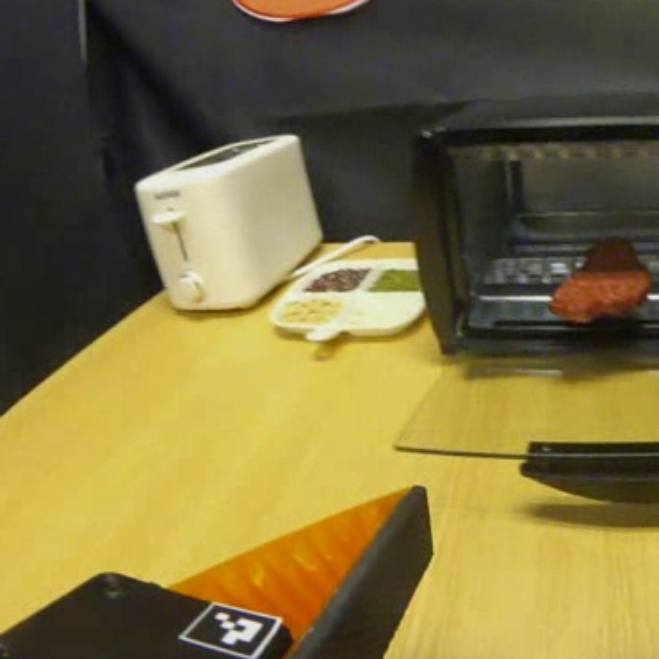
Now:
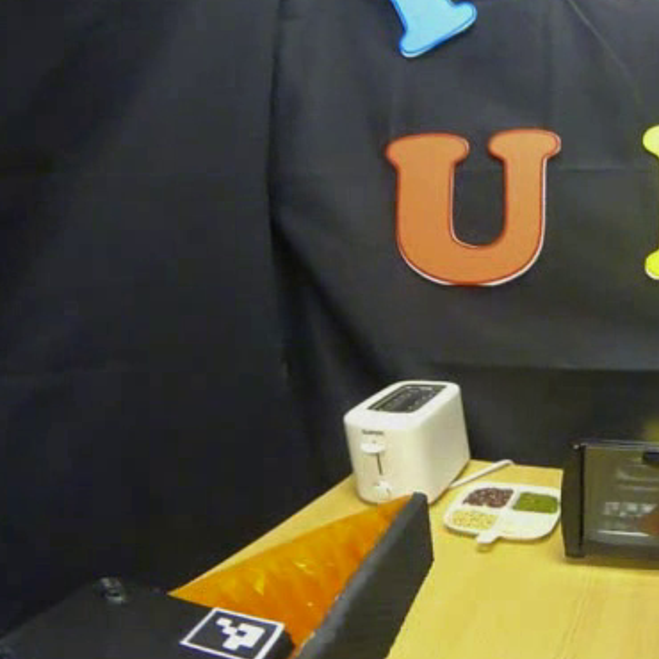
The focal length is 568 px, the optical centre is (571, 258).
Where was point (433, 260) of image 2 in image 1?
out of view
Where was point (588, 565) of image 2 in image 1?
[476, 360]
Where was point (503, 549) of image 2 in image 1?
[350, 351]
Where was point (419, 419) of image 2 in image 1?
[228, 169]
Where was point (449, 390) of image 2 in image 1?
[283, 142]
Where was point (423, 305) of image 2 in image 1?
[257, 53]
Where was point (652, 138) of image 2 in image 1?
out of view
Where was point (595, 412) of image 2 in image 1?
[464, 120]
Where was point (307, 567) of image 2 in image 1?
on the gripper
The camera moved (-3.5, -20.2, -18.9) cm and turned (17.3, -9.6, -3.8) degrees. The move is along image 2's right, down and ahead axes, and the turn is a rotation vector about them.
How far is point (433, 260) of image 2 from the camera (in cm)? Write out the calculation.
Match in image 1: out of view, so can't triangulate
Depth by eye: about 96.5 cm
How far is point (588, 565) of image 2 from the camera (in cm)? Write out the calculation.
Match in image 1: (476, 360)
Lens distortion: too large to triangulate
Depth by eye: about 57.6 cm
